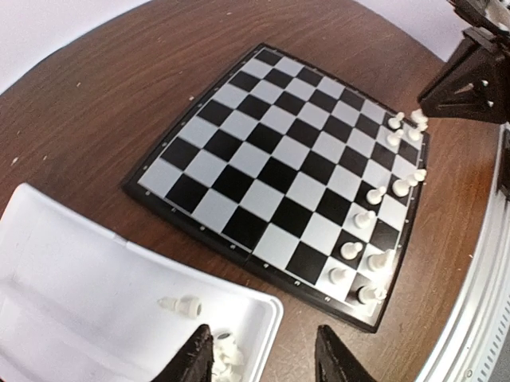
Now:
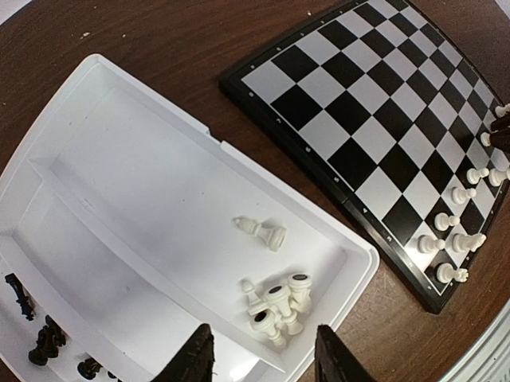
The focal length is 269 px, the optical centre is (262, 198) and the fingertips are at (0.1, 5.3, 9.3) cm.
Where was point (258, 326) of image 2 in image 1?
out of view
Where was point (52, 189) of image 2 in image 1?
[15, 302]
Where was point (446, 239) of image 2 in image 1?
[360, 264]
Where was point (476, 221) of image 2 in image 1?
[389, 236]
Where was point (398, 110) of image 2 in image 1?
[280, 164]
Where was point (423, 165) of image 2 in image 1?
[316, 207]
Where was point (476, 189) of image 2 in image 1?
[380, 207]
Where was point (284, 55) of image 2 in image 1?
[169, 148]
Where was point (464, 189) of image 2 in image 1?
[367, 212]
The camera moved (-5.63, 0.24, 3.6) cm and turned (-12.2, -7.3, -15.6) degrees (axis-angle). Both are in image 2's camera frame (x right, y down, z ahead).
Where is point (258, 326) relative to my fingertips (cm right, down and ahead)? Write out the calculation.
Match in image 1: out of view, so can't triangulate
Depth ≈ 17.5 cm
Right of the camera ≈ -0.3 cm
Down from the camera ≈ 9.0 cm
From the fingertips = (right, down, depth) - fingertips = (-0.3, 9.0, 17.5) - (0.1, 5.3, 9.3) = (-0.4, 3.7, 8.2) cm
If I closed now, would that point be between the fingertips? no
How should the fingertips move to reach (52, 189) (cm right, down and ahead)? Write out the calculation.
Match in image 1: (15, 302)
Lens distortion: too large to triangulate
Depth ≈ 16.4 cm
Right of the camera ≈ -16.1 cm
Down from the camera ≈ -0.7 cm
From the fingertips = (right, down, depth) - fingertips = (-16.1, -0.7, 16.4) - (0.1, 5.3, 9.3) = (-16.2, -6.0, 7.1) cm
If I closed now, would that point be between the fingertips? no
